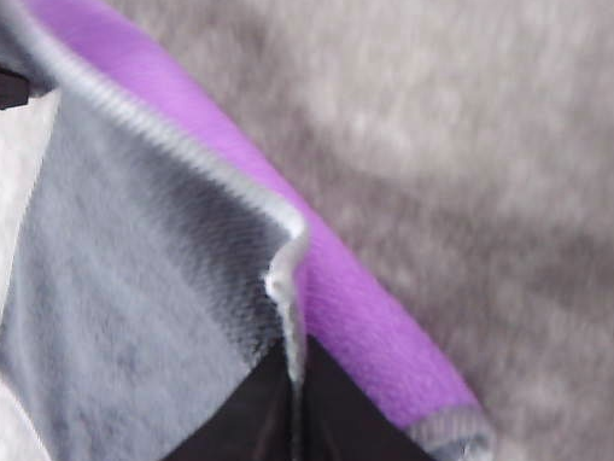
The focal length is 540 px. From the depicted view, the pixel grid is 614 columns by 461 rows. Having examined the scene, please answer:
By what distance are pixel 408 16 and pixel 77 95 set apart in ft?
0.441

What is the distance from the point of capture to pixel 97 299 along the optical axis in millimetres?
220

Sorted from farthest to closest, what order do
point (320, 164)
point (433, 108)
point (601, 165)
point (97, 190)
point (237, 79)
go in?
point (97, 190) → point (237, 79) → point (320, 164) → point (433, 108) → point (601, 165)

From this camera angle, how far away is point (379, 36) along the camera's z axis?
142mm

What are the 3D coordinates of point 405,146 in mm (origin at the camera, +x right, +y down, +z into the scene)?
(25, -21, 137)

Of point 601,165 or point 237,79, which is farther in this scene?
point 237,79

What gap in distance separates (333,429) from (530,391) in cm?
5.5

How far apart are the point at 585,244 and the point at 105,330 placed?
0.576 ft

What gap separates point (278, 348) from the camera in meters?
0.117

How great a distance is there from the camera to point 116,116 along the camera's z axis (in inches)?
7.45

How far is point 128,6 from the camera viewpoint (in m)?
0.217

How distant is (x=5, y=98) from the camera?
17.1 centimetres

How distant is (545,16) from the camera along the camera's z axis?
0.116 m

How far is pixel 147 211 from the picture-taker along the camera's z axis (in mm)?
184

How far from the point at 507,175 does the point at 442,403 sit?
51 mm

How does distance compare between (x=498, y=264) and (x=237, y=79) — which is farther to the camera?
(x=237, y=79)

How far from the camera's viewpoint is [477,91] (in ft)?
0.412

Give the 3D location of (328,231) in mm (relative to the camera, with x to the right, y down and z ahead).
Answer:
(6, 0, 145)

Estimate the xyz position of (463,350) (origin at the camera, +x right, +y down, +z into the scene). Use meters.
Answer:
(0.036, 0.027, 0.126)

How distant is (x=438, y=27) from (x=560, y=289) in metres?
0.067

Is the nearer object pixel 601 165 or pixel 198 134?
pixel 601 165

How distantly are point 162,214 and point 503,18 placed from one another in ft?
0.372

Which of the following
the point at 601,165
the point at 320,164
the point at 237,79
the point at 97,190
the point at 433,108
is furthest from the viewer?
the point at 97,190
